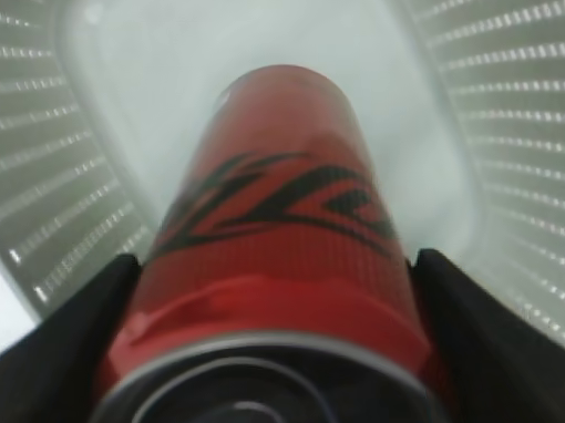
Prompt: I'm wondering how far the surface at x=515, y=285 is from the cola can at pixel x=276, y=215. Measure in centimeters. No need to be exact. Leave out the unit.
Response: 17

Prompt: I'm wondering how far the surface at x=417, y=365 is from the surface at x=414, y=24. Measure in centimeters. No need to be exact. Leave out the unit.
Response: 16

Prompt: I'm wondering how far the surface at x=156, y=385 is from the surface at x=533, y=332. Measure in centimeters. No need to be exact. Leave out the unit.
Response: 6

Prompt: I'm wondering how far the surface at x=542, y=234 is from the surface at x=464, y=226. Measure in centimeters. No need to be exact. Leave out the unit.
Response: 4

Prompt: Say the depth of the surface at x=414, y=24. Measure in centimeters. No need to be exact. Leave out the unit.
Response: 21

